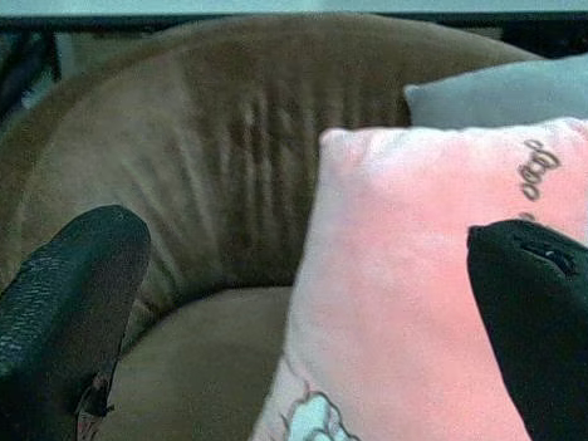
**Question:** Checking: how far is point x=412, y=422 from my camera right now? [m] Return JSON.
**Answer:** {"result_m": 0.413}

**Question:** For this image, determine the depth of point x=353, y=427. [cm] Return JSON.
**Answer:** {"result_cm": 43.0}

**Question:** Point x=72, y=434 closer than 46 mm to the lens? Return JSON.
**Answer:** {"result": false}

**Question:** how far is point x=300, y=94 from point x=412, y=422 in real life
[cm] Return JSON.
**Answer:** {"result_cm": 44.9}

